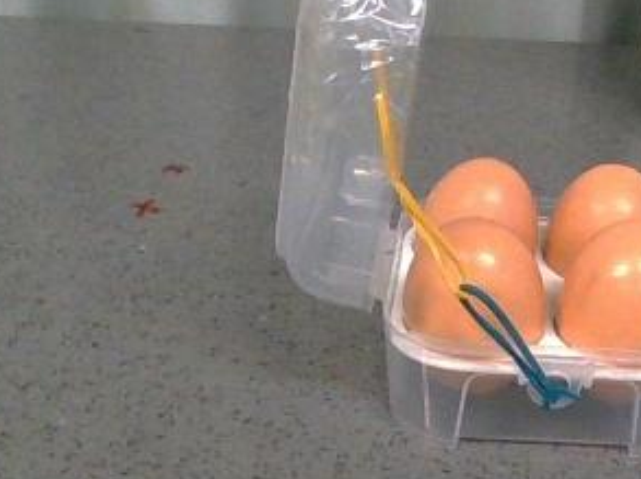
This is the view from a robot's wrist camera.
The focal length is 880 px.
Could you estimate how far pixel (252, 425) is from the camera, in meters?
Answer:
0.271 m
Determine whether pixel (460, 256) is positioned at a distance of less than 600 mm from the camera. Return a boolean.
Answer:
true
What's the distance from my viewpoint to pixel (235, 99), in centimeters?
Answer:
55.8 cm
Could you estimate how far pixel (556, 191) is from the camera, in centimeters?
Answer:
42.8 cm
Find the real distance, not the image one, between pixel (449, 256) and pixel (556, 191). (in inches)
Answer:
8.0 in
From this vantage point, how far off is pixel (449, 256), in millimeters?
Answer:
245 mm
